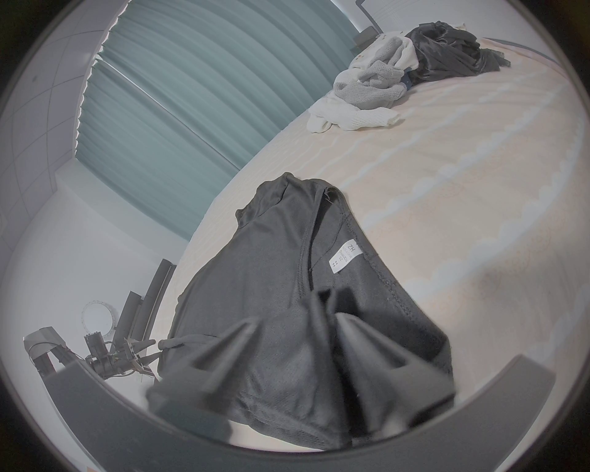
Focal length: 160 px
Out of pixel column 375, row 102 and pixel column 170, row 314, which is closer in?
pixel column 375, row 102
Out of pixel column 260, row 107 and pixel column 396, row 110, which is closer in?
pixel column 396, row 110
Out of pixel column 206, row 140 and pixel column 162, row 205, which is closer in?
pixel column 206, row 140
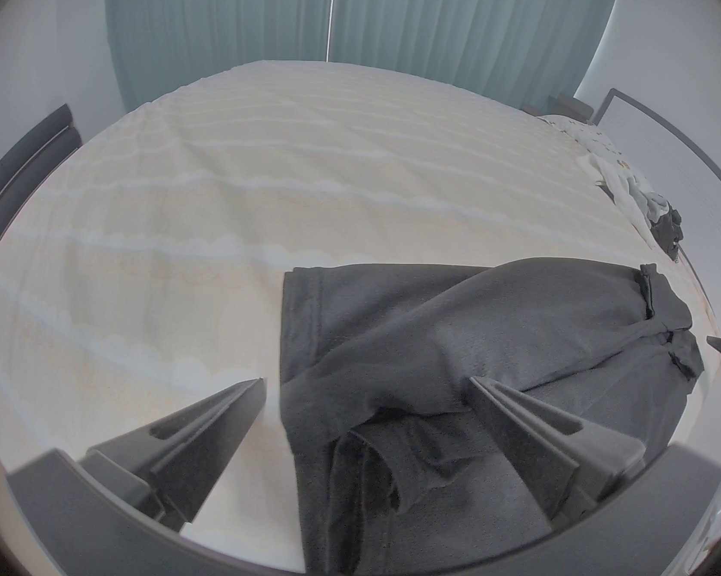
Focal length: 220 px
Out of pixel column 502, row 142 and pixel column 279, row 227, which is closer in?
pixel column 279, row 227
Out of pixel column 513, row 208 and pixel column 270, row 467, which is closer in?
pixel column 270, row 467
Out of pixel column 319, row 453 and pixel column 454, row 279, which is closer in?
pixel column 319, row 453
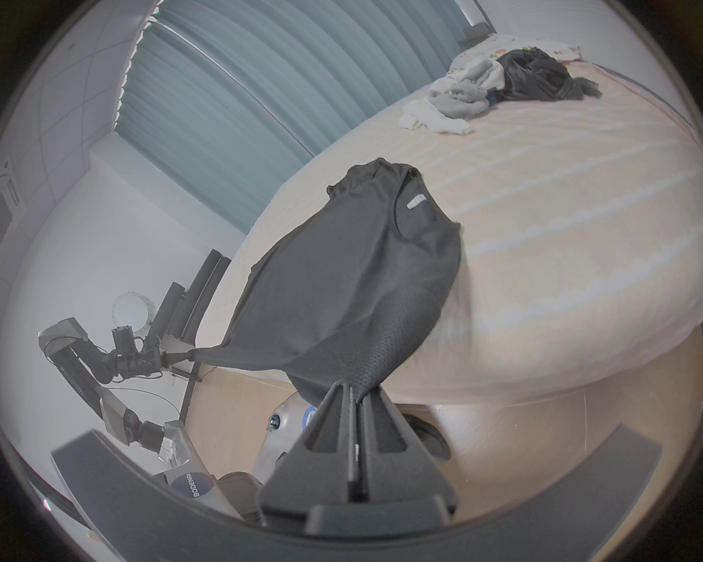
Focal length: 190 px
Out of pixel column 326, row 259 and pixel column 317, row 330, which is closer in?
pixel column 317, row 330
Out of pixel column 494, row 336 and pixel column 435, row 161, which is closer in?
pixel column 494, row 336
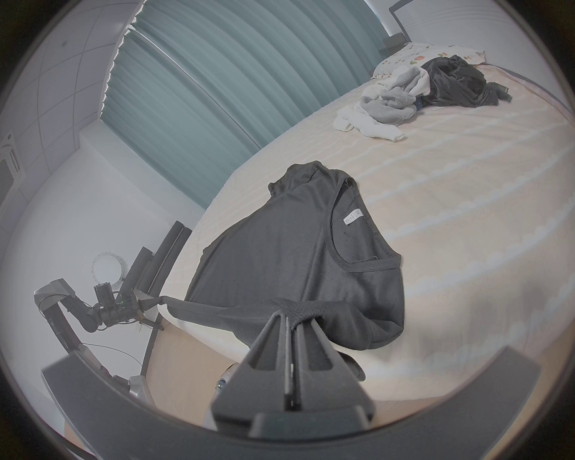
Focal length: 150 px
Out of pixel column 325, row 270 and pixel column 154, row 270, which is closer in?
pixel column 325, row 270
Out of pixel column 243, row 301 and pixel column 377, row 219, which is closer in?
pixel column 377, row 219
